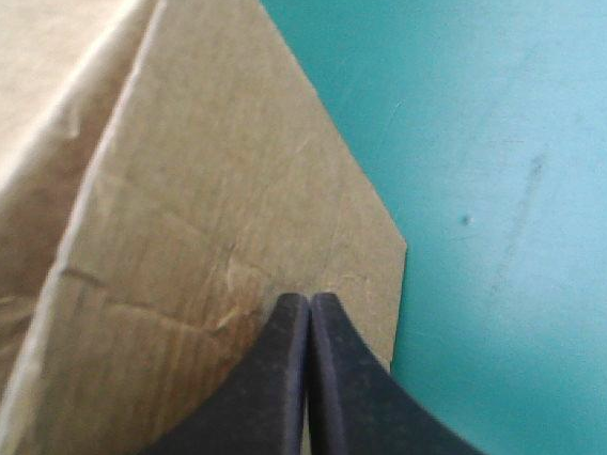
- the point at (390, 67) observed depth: 26.4 centimeters
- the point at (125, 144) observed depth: 7.9 centimeters
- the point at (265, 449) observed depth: 6.5 centimeters
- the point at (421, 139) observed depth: 25.1 centimeters
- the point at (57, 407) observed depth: 7.4 centimeters
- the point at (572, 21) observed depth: 23.3 centimeters
